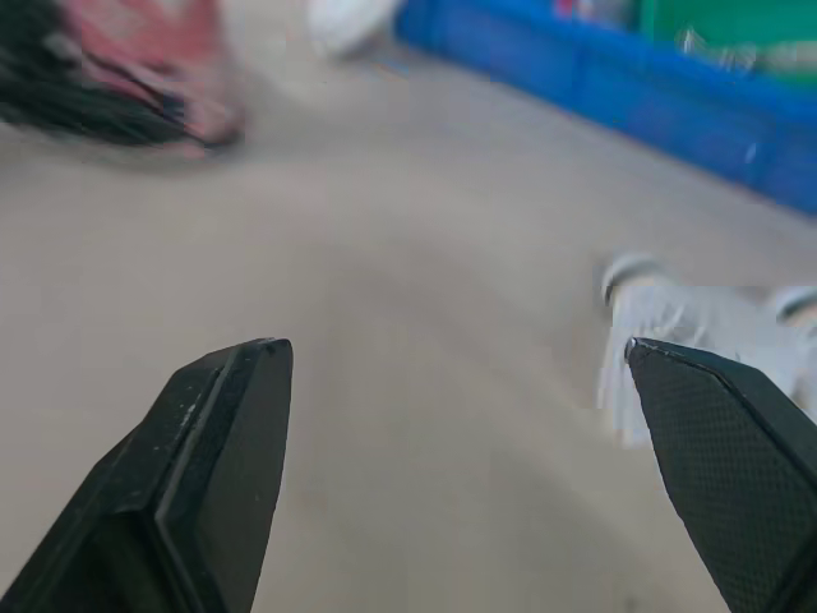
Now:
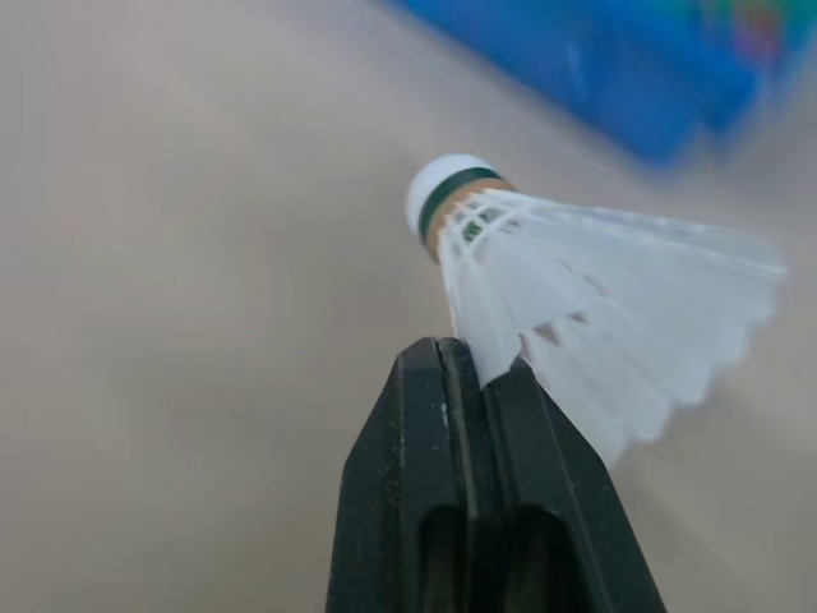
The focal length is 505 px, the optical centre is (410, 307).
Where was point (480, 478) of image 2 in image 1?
on the gripper
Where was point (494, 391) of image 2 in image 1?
on the gripper
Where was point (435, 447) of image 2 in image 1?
on the gripper
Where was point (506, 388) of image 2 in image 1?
on the gripper
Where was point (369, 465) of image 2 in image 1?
on the gripper
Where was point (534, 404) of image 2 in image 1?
on the gripper
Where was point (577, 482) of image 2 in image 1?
on the gripper
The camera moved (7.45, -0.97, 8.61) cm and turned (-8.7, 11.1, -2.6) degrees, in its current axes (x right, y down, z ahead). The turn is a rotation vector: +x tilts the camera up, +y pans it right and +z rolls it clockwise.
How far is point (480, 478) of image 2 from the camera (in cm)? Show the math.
Match in image 1: it moves with the camera, so can't triangulate
Depth: about 6.1 cm
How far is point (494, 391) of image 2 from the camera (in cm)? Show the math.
Match in image 1: it moves with the camera, so can't triangulate
Depth: about 7.0 cm
